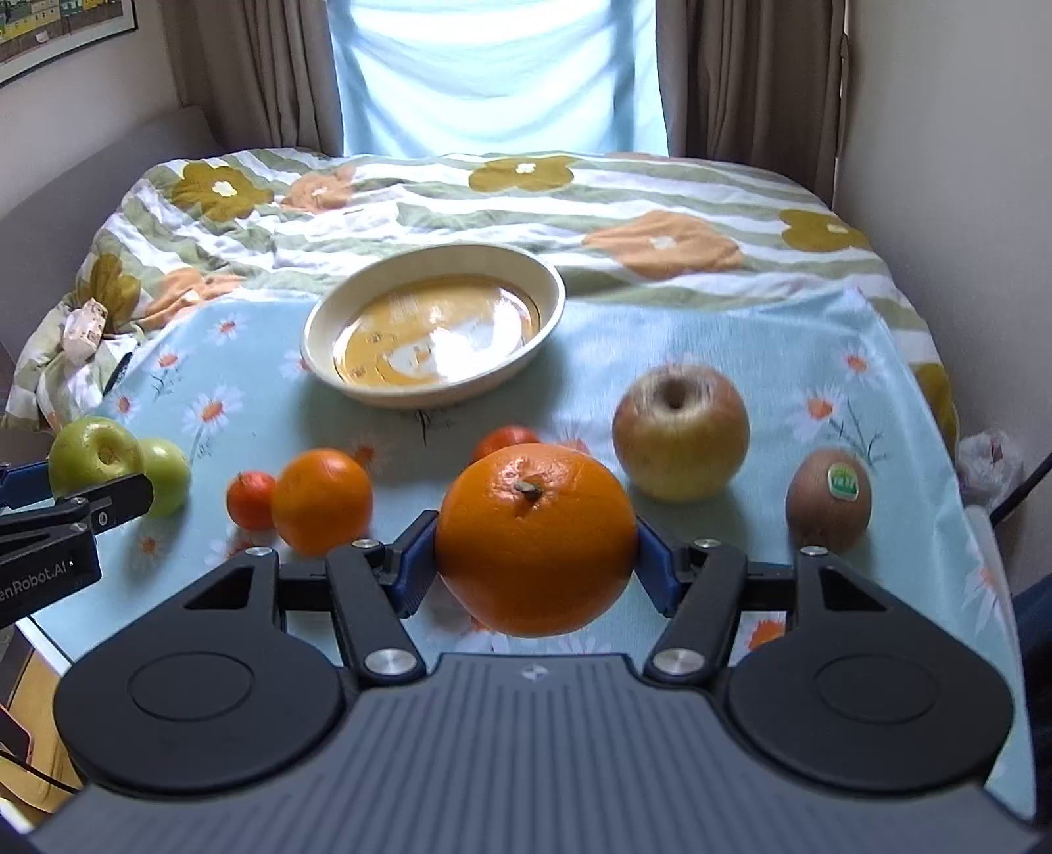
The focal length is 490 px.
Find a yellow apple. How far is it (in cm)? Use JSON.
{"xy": [681, 434], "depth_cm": 22.5}
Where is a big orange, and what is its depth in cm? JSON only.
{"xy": [536, 539], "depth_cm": 10.9}
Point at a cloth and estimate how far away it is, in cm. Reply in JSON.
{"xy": [822, 368], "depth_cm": 32.9}
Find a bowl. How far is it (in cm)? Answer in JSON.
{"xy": [434, 329], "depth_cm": 38.0}
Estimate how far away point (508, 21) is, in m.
1.215
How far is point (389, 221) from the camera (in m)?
1.006
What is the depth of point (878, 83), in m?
0.798
